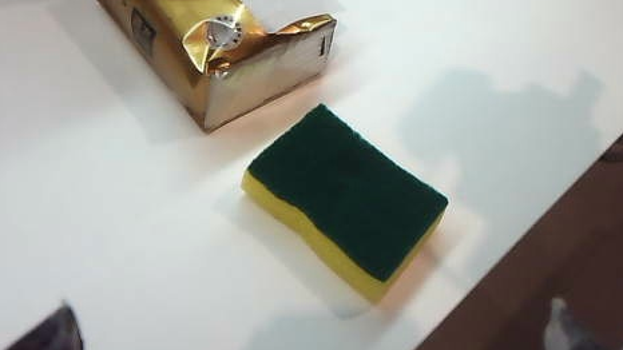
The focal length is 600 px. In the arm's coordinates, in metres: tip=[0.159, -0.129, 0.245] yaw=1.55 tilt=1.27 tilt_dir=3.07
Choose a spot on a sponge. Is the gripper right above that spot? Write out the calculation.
Sponge: at (348, 198)
Going straight down, the gripper lands: below the image
Error right in the image ≈ 0.028 m
Error up in the image ≈ 0.156 m
Image right, in the arm's axes = (cos(yaw), sin(yaw)) = (cos(1.55), sin(1.55)) = (0.021, 1.000)
Image up, in the arm's axes = (-sin(yaw), cos(yaw)) = (-1.000, 0.021)
Move = error right × image right + error up × image up = 0.028 × (0.021, 1.000) + 0.156 × (-1.000, 0.021) = (-0.155, 0.031) m
Goal = tip + move = (0.159, -0.129) + (-0.155, 0.031) = (0.004, -0.098) m
Distance to move = √((-0.155)² + 0.031²) = 0.158 m
Lined up (within 0.02 m)? 0.158 ≥ 0.02, so no
